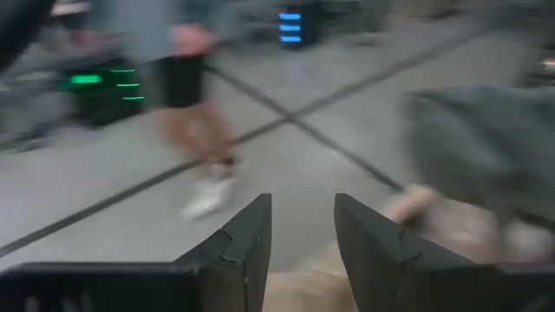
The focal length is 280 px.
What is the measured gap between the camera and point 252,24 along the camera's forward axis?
3.181m

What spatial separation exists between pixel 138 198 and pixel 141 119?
0.940m

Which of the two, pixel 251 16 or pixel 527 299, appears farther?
pixel 251 16

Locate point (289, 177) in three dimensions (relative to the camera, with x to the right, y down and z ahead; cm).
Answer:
(5.9, 11.1, 170.3)

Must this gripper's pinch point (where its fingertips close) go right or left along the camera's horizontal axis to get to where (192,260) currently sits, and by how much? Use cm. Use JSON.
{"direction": "left", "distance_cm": 2.8}

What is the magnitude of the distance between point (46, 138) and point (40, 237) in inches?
43.53

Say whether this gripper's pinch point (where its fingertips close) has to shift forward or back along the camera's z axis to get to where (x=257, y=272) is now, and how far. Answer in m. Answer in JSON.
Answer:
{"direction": "back", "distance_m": 0.036}

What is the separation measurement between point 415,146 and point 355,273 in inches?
9.47

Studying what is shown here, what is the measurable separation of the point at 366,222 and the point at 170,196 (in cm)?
172.7

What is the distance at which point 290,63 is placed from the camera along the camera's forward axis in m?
2.965

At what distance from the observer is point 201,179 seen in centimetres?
174.8

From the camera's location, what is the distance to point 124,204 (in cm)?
163.6

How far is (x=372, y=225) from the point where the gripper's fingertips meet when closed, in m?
0.036

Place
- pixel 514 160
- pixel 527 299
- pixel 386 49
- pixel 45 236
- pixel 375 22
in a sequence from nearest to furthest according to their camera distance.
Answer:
pixel 527 299, pixel 514 160, pixel 45 236, pixel 386 49, pixel 375 22

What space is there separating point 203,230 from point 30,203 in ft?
3.772

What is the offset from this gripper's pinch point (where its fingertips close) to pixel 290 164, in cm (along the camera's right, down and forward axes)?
(6.3, 1.5, 168.1)

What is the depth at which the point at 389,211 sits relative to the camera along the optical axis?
0.379 m

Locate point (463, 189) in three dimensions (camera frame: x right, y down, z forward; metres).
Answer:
(0.175, 0.029, 0.265)

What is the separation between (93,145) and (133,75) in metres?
0.632

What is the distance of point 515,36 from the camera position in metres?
3.110

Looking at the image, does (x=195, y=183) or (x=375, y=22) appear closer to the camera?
(x=195, y=183)

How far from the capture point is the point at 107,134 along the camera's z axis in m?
2.207

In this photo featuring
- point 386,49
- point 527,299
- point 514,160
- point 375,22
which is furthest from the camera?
point 375,22

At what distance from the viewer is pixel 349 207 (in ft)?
0.300

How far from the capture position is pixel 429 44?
3119mm

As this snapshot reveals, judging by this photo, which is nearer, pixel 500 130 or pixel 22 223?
pixel 500 130

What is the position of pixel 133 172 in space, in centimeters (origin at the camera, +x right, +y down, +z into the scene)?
(-96.6, 8.7, 184.5)
